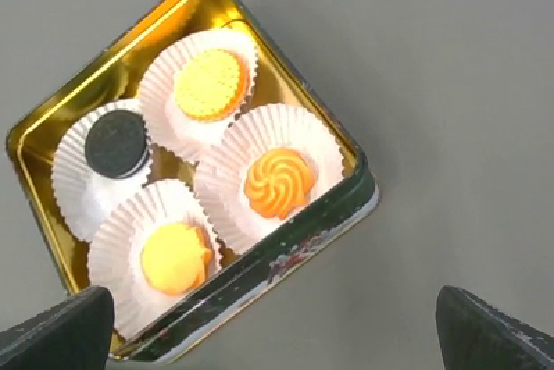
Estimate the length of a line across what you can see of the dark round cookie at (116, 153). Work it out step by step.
Actual span: about 4.5 cm
Opposite edges: (116, 110), (116, 178)
Span in the image = 178 - 110 = 68 px
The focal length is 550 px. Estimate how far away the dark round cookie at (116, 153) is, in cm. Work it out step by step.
Depth = focal length * actual span / span in the image = 550 * 4.5 / 68 = 36.4 cm
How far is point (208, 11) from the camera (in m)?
0.347
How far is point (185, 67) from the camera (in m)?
0.351
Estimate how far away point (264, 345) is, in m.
0.308
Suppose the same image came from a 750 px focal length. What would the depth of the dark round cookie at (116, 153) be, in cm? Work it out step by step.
Depth = focal length * actual span / span in the image = 750 * 4.5 / 68 = 49.6 cm
